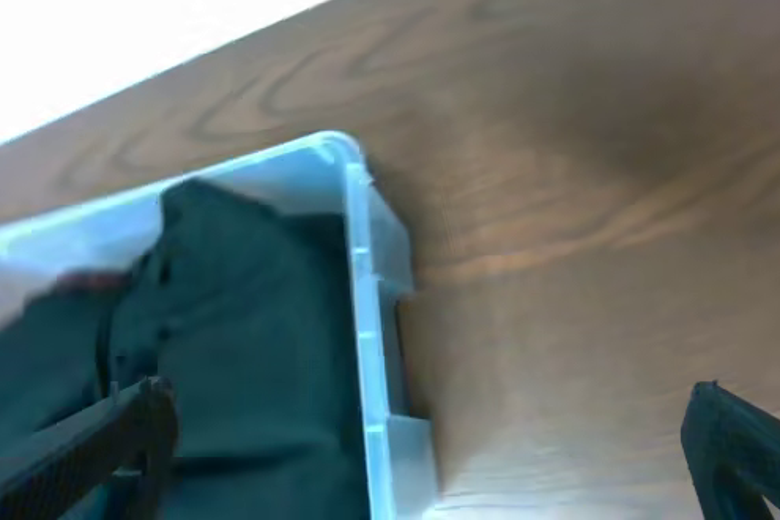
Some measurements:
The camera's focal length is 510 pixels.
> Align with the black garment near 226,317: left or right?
From what I can see, left.
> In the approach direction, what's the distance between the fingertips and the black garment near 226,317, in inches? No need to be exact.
Looks like 8 in.
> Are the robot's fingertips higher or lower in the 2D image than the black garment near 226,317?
In the 2D image, the robot's fingertips appear lower than the black garment near 226,317.
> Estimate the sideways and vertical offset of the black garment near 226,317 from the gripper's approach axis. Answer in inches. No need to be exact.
The sideways and vertical offset from the gripper's axis to the black garment near 226,317 is 5 in to the left and 4 in down.
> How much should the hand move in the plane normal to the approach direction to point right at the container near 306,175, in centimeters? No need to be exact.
The sideways and vertical offset from the gripper's axis to the container near 306,175 is 9 cm to the left and 4 cm down.
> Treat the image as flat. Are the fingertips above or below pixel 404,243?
In the image, the fingertips are below pixel 404,243.
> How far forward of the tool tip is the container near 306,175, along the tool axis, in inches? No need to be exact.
11 in forward.
